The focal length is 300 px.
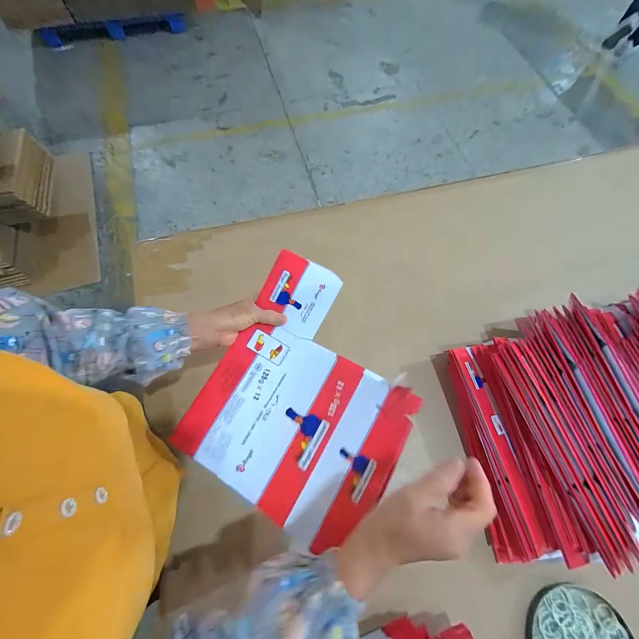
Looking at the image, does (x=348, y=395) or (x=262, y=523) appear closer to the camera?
(x=348, y=395)

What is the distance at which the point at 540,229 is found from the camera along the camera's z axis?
0.791m

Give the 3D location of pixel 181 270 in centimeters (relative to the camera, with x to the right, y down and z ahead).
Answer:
(-31.8, -11.3, 68.5)

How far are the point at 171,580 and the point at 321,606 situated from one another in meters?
0.371

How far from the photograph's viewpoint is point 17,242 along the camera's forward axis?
1364 millimetres

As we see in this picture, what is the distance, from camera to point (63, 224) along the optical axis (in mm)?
1441

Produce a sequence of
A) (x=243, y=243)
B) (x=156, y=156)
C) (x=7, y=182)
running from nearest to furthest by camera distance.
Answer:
(x=243, y=243)
(x=7, y=182)
(x=156, y=156)

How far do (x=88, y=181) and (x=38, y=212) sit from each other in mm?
328

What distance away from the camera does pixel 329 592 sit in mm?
260

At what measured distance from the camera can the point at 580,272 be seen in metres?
0.792

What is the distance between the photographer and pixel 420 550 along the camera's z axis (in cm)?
25.5

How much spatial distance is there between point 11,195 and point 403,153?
186.6 cm

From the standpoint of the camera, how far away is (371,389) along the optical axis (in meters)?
0.414

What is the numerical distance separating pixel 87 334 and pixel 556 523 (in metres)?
0.731

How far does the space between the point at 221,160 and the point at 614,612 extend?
2023 mm

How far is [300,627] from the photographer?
0.813 ft

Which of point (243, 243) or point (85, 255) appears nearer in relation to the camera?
point (243, 243)

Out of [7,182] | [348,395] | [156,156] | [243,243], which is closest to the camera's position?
[348,395]

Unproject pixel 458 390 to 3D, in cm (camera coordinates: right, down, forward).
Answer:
(27.8, 14.2, 59.8)

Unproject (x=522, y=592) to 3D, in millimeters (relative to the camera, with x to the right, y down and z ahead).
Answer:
(338, 454, 496)

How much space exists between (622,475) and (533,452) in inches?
4.35

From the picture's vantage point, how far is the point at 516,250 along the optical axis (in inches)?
32.29

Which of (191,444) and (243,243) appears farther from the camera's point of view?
(243,243)
